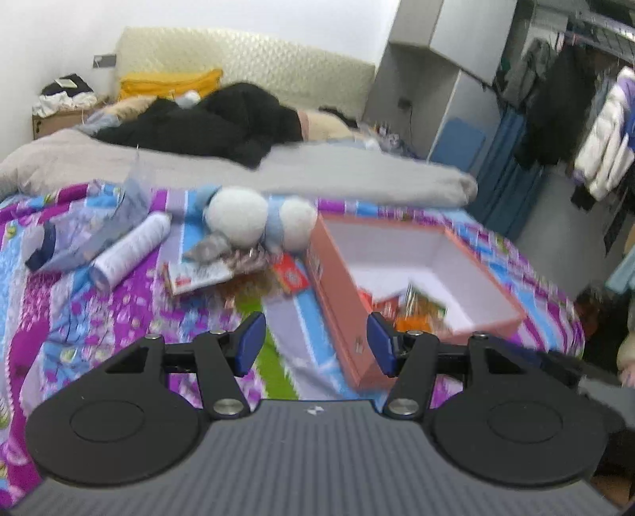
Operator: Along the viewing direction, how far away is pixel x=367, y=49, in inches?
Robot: 74in
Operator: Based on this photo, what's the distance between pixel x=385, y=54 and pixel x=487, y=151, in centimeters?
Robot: 125cm
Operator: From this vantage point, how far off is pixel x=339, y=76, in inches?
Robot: 74in
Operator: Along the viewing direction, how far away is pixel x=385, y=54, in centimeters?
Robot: 188cm
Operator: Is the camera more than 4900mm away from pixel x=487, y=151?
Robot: No
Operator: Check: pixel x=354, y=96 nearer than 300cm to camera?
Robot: Yes
